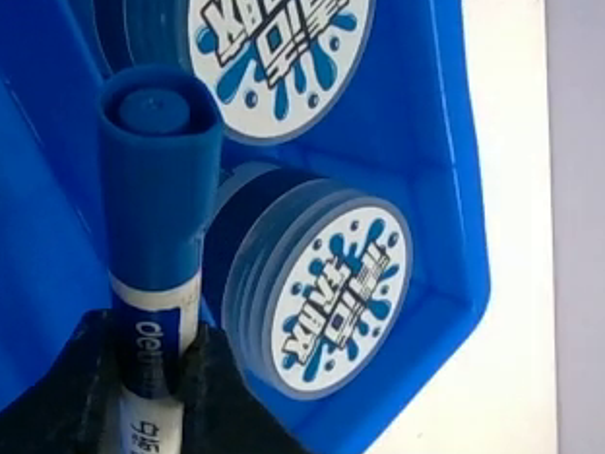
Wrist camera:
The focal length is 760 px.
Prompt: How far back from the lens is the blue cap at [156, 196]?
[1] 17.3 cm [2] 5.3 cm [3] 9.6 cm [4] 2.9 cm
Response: [3]

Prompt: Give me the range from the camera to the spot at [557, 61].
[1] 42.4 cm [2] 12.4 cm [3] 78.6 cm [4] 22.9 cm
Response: [1]

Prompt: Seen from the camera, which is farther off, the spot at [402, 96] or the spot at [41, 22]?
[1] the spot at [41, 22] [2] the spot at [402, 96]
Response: [2]

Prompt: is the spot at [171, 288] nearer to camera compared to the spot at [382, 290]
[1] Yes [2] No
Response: [1]

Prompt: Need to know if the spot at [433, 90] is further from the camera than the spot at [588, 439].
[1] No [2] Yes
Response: [1]

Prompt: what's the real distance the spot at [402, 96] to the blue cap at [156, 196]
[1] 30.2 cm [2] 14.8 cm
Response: [2]

